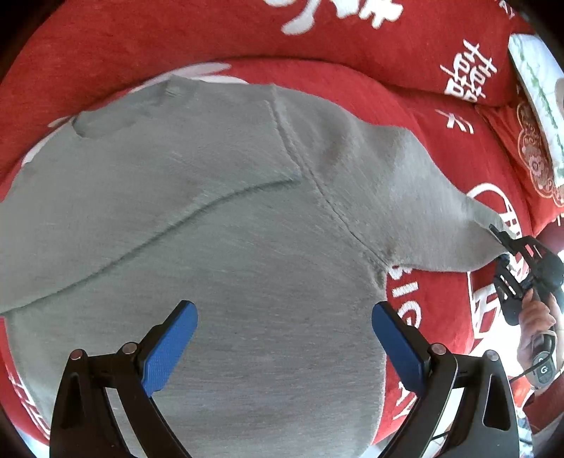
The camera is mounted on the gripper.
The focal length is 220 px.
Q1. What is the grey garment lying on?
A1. It's lying on red fabric with white printed characters.

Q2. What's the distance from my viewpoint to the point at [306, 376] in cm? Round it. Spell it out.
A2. thirteen centimetres

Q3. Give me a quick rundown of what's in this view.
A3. A grey long-sleeved top is spread over red fabric printed with white characters. Two black gripper fingers with blue pads come in from the bottom edge. At the right edge, a hand is holding another black gripper-like device near the end of a sleeve.

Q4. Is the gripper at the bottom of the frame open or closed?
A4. It's open, with a wide gap between its two blue-padded fingers.

